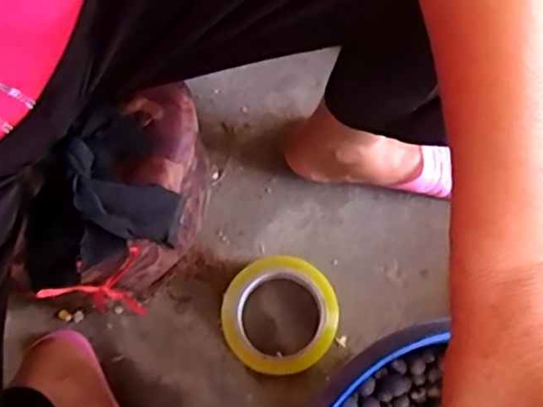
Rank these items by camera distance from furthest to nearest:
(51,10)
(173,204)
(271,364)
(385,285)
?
(385,285) > (271,364) > (173,204) > (51,10)

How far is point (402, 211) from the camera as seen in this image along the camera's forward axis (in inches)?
25.73

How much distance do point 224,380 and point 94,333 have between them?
0.139 metres

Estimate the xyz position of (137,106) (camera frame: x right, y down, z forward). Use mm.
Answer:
(-108, -78, 500)

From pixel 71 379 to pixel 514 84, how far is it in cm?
46.3

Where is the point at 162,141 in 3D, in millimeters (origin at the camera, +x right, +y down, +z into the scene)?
(-86, -49, 492)

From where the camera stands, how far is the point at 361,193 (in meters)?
0.661

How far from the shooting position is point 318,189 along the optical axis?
0.661 meters

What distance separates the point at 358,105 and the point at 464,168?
26.8 cm

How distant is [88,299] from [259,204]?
0.196 metres

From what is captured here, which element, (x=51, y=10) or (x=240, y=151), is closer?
(x=51, y=10)

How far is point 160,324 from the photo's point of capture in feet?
2.065

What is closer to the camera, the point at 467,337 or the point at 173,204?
the point at 467,337

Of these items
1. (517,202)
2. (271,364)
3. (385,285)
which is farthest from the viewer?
(385,285)

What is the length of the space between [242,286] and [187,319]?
75 mm

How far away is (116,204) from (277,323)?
0.233 m

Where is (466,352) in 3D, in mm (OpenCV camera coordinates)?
(72, 55, 222)

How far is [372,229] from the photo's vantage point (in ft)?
2.141

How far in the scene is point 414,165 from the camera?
23.82 inches

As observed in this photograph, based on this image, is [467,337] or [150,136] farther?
[150,136]

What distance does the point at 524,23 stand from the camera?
0.211 m

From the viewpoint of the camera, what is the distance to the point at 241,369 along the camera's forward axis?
62.0cm

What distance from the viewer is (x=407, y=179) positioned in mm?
608
